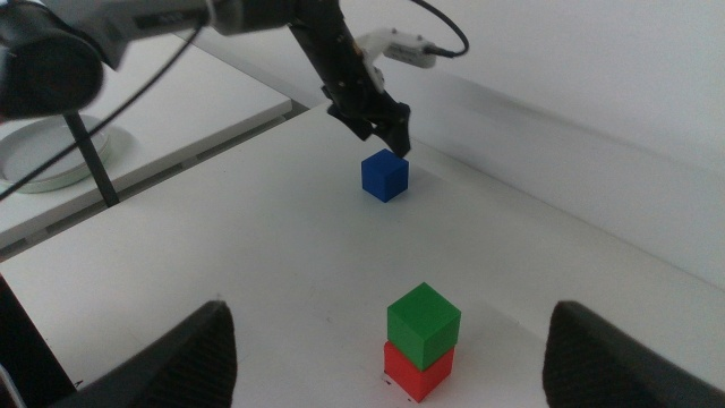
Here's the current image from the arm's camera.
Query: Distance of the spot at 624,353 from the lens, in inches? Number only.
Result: 4
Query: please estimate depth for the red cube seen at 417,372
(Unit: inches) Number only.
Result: 19
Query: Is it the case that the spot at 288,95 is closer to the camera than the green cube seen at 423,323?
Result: No.
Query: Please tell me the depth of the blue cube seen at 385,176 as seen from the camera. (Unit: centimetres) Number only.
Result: 73
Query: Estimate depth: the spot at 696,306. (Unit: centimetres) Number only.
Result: 62
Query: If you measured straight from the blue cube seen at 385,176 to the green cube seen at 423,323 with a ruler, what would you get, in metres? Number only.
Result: 0.31
